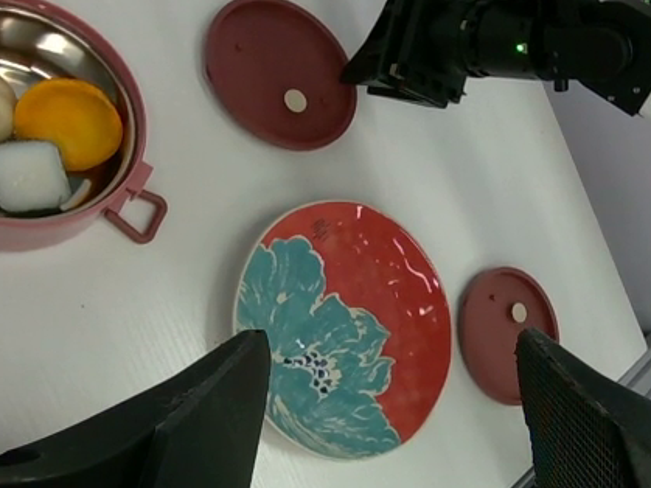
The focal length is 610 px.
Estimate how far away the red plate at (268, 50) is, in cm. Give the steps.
Actual span ~ 14.3 cm
Opposite edges: (219, 13), (341, 135)
Span in pixels = sqrt((341 - 219)**2 + (135 - 13)**2) = 173 px
Depth = focal length * actual span / span in pixels = 610 * 14.3 / 173 = 50.4 cm
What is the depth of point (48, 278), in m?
0.395
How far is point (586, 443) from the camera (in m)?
0.095
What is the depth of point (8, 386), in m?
0.370
